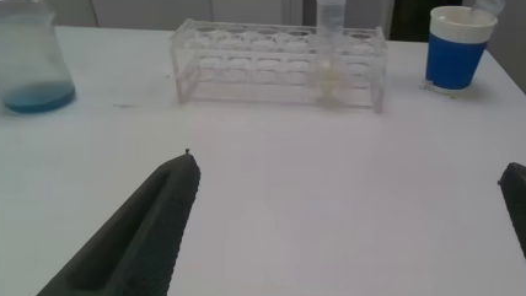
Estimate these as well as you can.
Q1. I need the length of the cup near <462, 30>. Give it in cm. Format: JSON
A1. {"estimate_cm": 10.3}

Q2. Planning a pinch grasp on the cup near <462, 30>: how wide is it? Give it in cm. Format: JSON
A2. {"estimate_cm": 6.2}

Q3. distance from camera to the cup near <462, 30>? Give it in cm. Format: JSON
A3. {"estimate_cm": 45.3}

